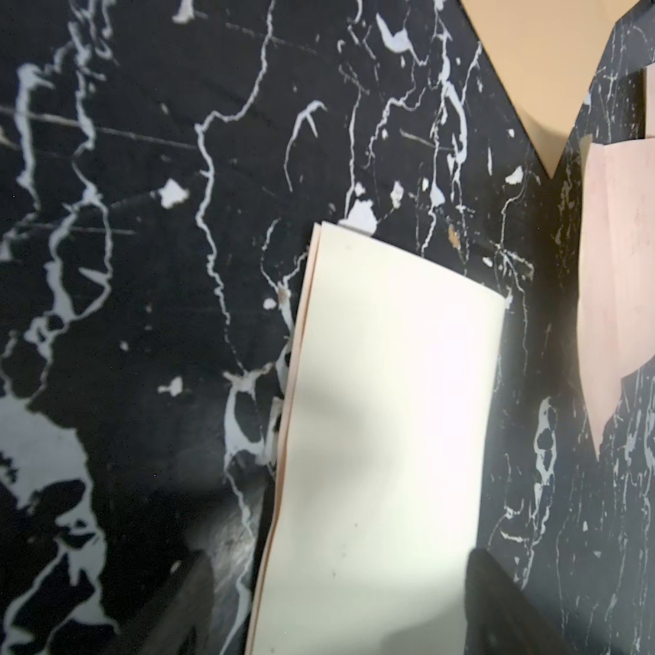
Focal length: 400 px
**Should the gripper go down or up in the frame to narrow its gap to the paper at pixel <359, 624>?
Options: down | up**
down

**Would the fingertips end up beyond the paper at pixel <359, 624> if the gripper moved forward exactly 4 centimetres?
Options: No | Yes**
Yes

